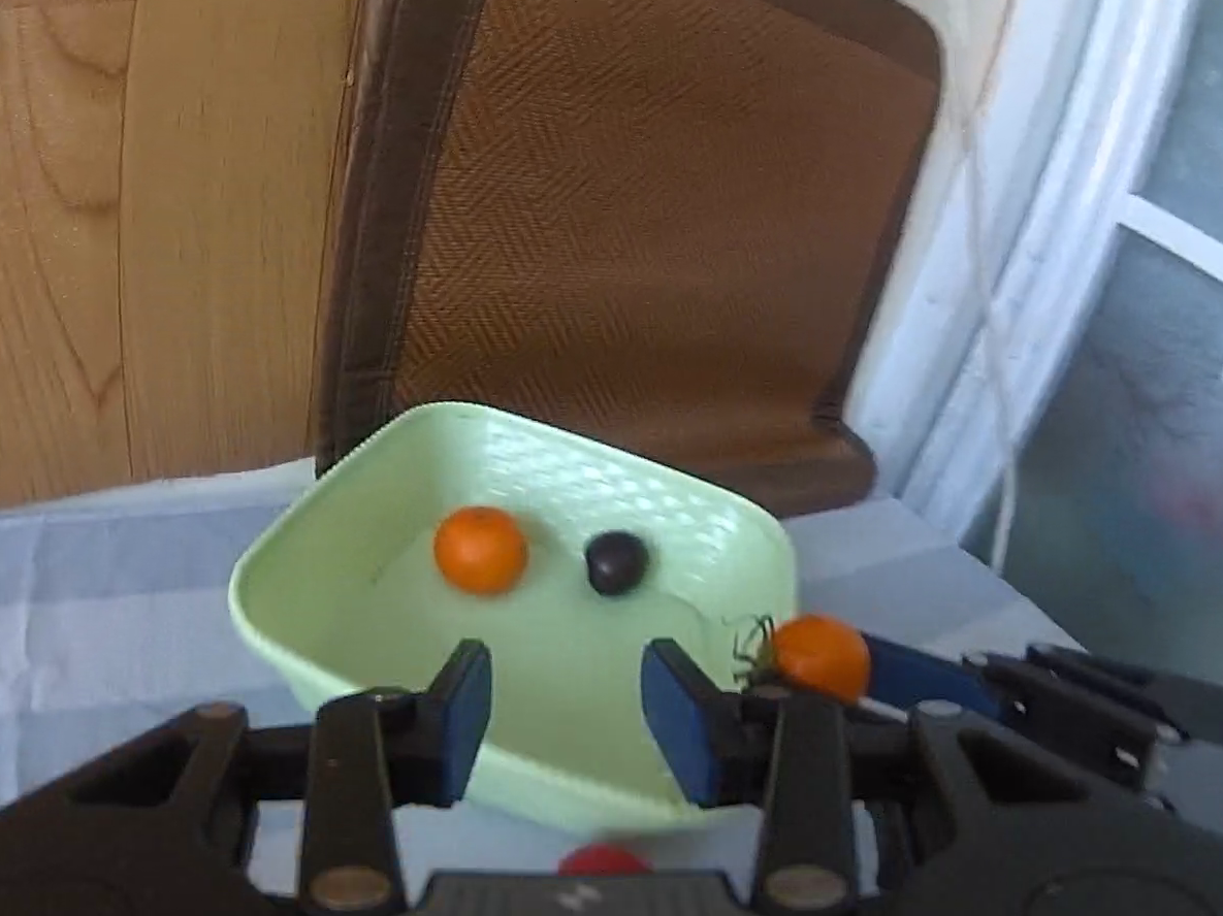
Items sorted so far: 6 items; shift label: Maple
Q1. Judging by the image, how wide do you think the orange tomato at column 480, row 550 is in centimeters?
A1. Close to 3.8 centimetres.

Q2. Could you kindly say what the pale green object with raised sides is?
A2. It is a pale green plastic basket.

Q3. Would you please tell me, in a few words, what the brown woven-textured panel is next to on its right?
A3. A white window frame

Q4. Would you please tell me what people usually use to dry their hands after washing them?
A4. A towel

Q5. For the pale green basket at column 269, row 596 and the dark plum-like fruit at column 617, row 561, whose distance to the camera is larger?
A5. Probably the dark plum-like fruit.

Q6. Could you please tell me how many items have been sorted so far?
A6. So far, 6 items have been sorted.

Q7. Give me the width of the dark plum-like fruit at column 617, row 561, please. I need it in centimeters.
A7. I'd say 2.8 centimetres.

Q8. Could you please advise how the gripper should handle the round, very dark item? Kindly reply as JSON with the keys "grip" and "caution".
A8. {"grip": "close the fingers gently around its sides", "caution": "avoid squeezing hard, as it may be soft or roll away"}

